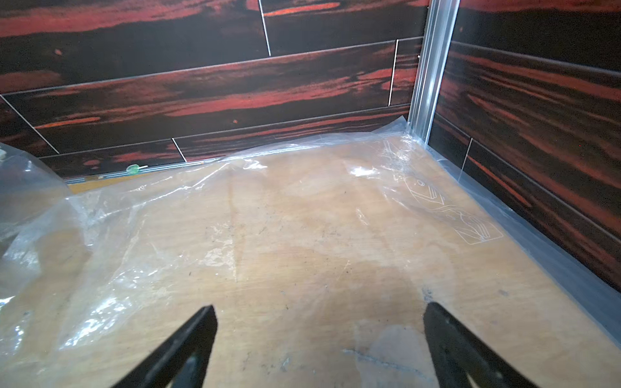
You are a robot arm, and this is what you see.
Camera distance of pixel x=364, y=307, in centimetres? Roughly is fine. 20 cm
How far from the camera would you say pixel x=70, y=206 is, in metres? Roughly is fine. 0.36 m
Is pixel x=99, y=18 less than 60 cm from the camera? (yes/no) yes
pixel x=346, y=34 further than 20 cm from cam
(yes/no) yes
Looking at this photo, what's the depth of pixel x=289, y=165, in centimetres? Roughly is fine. 39 cm
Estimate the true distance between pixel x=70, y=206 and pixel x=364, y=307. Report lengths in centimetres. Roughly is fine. 48 cm
